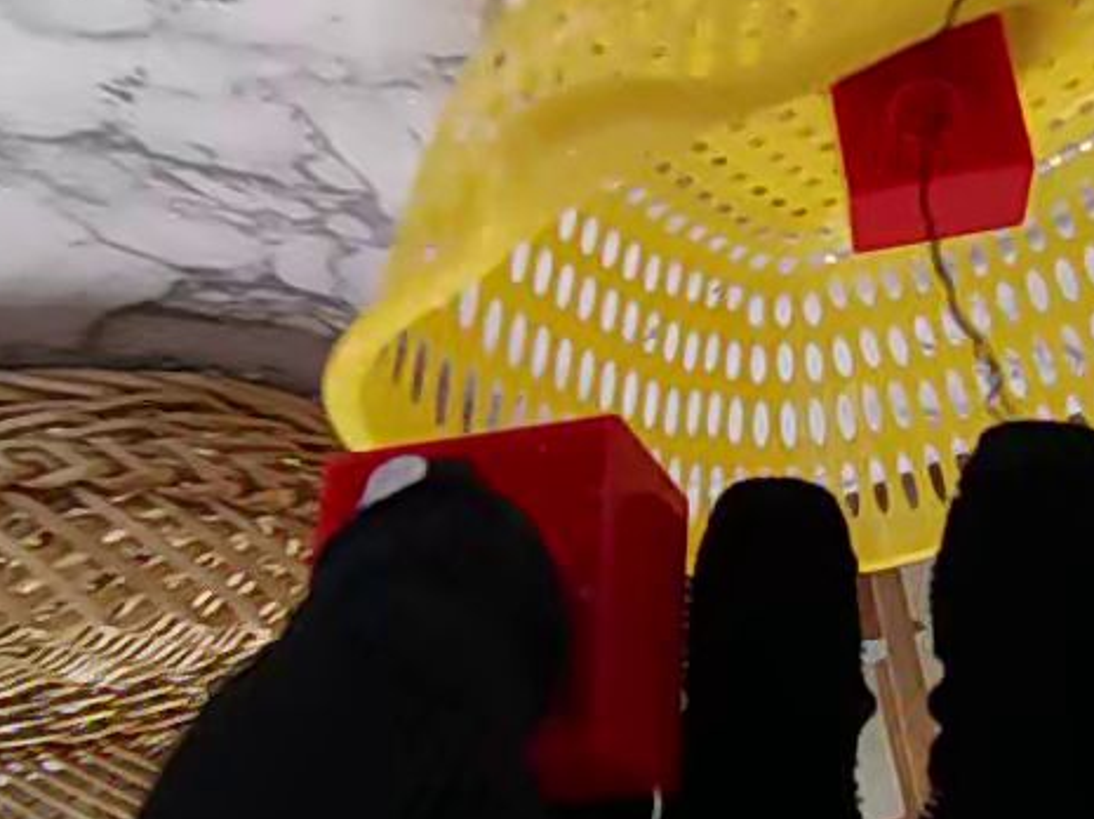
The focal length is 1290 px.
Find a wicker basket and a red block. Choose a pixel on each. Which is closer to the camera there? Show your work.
Wicker basket: at (78, 570), depth ≈ 27.4 cm
Red block: at (925, 104), depth ≈ 21.9 cm
Comparison: 21.9 < 27.4
Closer to the camera: red block
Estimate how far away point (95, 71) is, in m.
0.217
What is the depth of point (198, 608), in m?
0.280
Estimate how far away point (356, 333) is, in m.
0.174
